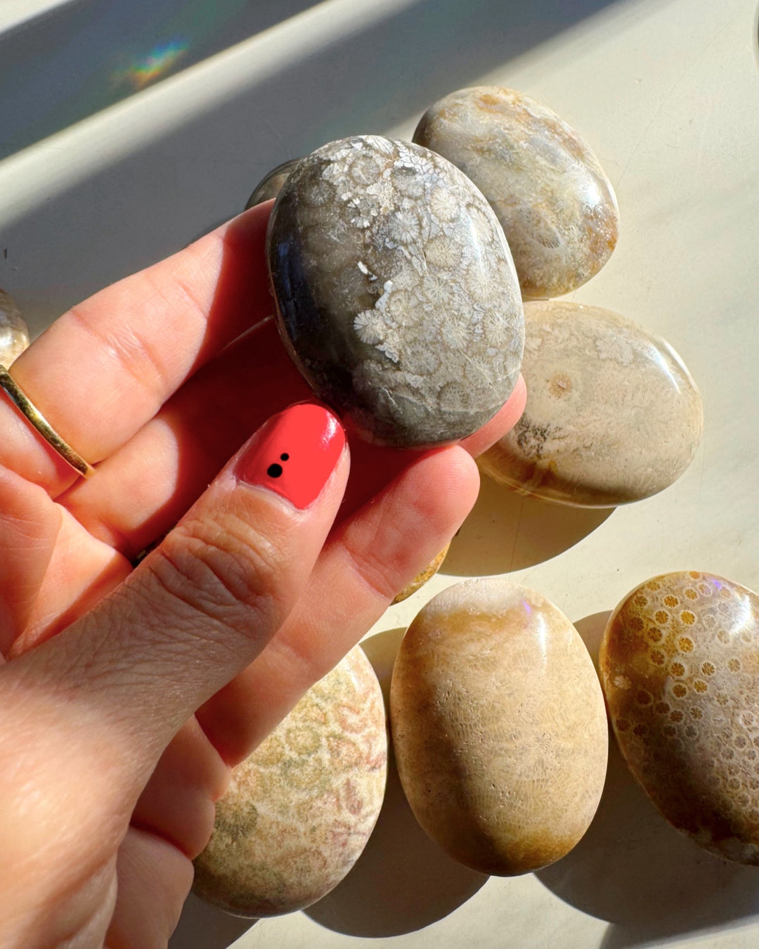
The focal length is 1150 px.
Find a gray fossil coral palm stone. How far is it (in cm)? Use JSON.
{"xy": [395, 292], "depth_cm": 18.7}
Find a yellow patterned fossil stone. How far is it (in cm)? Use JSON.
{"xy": [498, 726], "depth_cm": 22.3}
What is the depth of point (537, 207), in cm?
24.7
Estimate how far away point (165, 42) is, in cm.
29.0
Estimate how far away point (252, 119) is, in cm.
28.6
